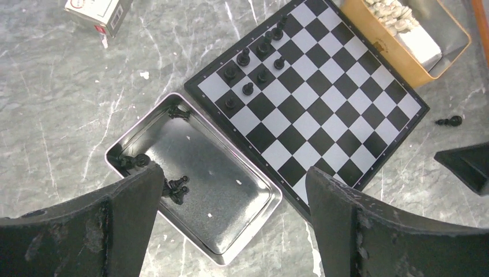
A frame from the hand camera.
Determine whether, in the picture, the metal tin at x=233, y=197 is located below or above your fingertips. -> Below.
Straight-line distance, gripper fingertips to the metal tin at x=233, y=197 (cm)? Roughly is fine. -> 20 cm.
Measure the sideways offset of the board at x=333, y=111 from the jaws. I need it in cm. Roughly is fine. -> Right: 14 cm.
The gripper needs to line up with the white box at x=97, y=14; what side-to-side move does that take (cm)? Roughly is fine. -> Left: 18 cm.
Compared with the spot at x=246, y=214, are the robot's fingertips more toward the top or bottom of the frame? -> Top.
